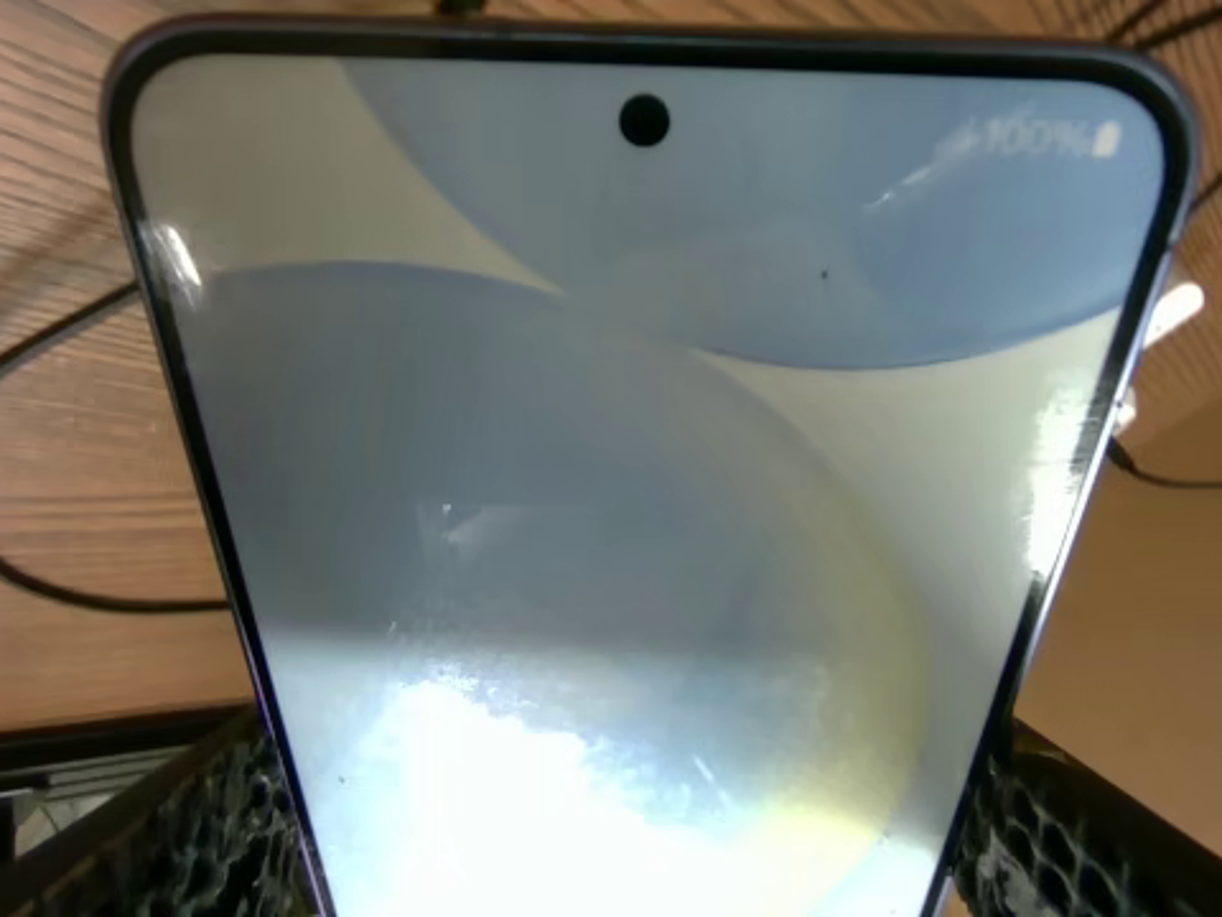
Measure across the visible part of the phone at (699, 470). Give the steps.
Real size ≈ 7.4 cm
Endpoints: (193, 465), (1092, 474)
Apparent size = √((1092 - 193)² + (474 - 465)²) = 899 px
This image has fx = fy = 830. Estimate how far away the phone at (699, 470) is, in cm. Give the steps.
Distance from the camera = focal length · real size / apparent size = 830 · 7.4 / 899 = 6.8 cm
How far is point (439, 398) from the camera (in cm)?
6.6
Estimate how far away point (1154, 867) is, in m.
0.061
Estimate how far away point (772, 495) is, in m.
0.070
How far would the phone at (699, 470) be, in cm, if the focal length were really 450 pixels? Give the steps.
Distance from the camera = focal length · real size / apparent size = 450 · 7.4 / 899 = 3.7 cm
